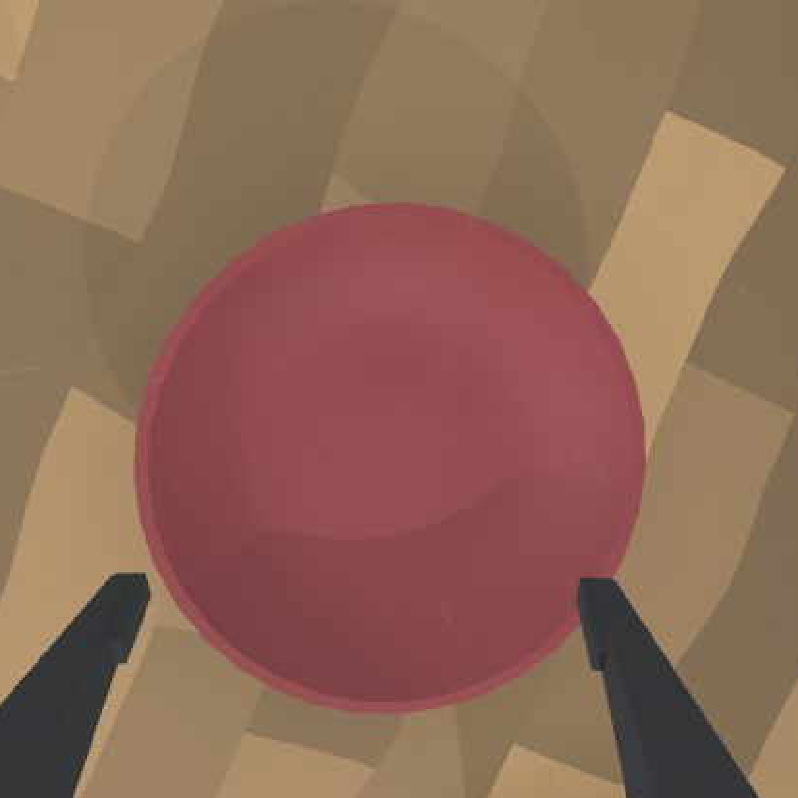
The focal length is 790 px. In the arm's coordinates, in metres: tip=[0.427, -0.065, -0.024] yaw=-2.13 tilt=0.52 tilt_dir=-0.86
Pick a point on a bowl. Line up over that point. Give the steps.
Bowl: at (388, 457)
Where the gripper would land: (339, 519)
Error right in the image ≈ 0.012 m
Error up in the image ≈ 0.016 m
Image right, in the arm's axes = (cos(yaw), sin(yaw)) = (cos(-2.13), sin(-2.13)) = (-0.531, -0.848)
Image up, in the arm's axes = (-sin(yaw), cos(yaw)) = (0.848, -0.531)
Move = error right · image right + error up · image up = 0.012 · (-0.531, -0.848) + 0.016 · (0.848, -0.531) = (0.007, -0.019) m
New position = tip + move = (0.427, -0.065) + (0.007, -0.019) = (0.434, -0.084) m
Length of the move = √(0.007² + (-0.019)²) = 0.02025 m
Lined up before the move (within 0.02 m)? 0.02025 ≥ 0.02, so no
